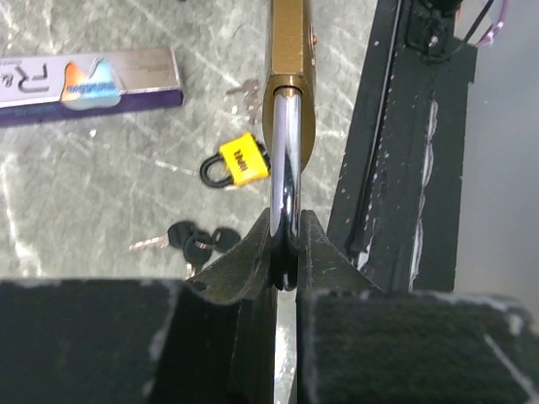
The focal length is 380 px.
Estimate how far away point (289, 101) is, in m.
0.10
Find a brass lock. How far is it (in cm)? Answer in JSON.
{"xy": [291, 40], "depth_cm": 10.5}
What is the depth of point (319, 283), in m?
0.08
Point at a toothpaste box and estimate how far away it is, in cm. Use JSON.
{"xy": [43, 88], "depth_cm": 33.2}
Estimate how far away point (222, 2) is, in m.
0.46
